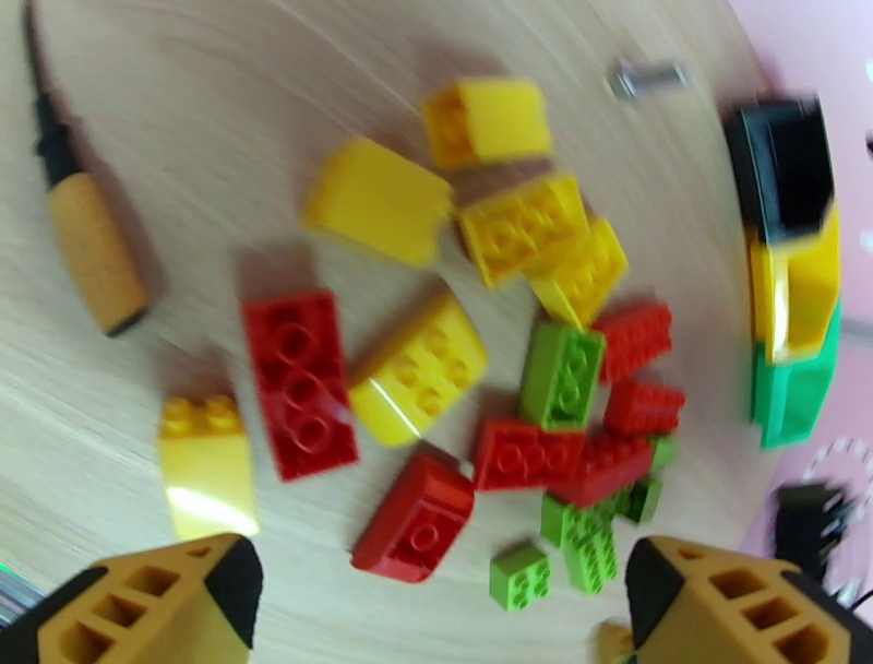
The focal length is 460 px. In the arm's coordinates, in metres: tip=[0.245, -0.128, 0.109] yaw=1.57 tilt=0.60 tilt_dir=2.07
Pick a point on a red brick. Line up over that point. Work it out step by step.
Red brick: pixel (300, 383)
Where the gripper would land: (328, 438)
Offset right in the picture ~ -0.008 m
Offset up in the picture ~ 0.021 m
Picture right, in the arm's axes = (cos(yaw), sin(yaw)) = (cos(1.57), sin(1.57)) = (0.001, 1.000)
Picture up, in the arm's axes = (-sin(yaw), cos(yaw)) = (-1.000, 0.001)
Move = offset right * picture right + offset up * picture up = -0.008 * (0.001, 1.000) + 0.021 * (-1.000, 0.001) = (-0.021, -0.008) m
Goal = tip + move = (0.245, -0.128) + (-0.021, -0.008) = (0.224, -0.136) m
Length of the move = sqrt((-0.021)**2 + (-0.008)**2) = 0.022 m
Lined up already (within 0.02 m)? 0.022 >= 0.02, so no
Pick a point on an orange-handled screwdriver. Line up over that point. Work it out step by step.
Orange-handled screwdriver: pixel (93, 247)
Where the gripper would land: (328, 438)
Offset right in the picture ~ -0.077 m
Offset up in the picture ~ 0.072 m
Picture right, in the arm's axes = (cos(yaw), sin(yaw)) = (cos(1.57), sin(1.57)) = (0.001, 1.000)
Picture up, in the arm's axes = (-sin(yaw), cos(yaw)) = (-1.000, 0.001)
Move = offset right * picture right + offset up * picture up = -0.077 * (0.001, 1.000) + 0.072 * (-1.000, 0.001) = (-0.072, -0.077) m
Goal = tip + move = (0.245, -0.128) + (-0.072, -0.077) = (0.173, -0.205) m
Length of the move = sqrt((-0.072)**2 + (-0.077)**2) = 0.105 m
Lined up already (within 0.02 m)? 0.105 >= 0.02, so no
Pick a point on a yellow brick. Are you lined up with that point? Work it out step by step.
Yellow brick: pixel (420, 367)
Where the gripper would land: (328, 438)
Offset right in the picture ~ 0.038 m
Offset up in the picture ~ 0.021 m
Picture right, in the arm's axes = (cos(yaw), sin(yaw)) = (cos(1.57), sin(1.57)) = (0.001, 1.000)
Picture up, in the arm's axes = (-sin(yaw), cos(yaw)) = (-1.000, 0.001)
Move = offset right * picture right + offset up * picture up = 0.038 * (0.001, 1.000) + 0.021 * (-1.000, 0.001) = (-0.021, 0.038) m
Goal = tip + move = (0.245, -0.128) + (-0.021, 0.038) = (0.224, -0.090) m
Length of the move = sqrt((-0.021)**2 + 0.038**2) = 0.043 m
Lined up (within 0.02 m)? 0.043 >= 0.02, so no
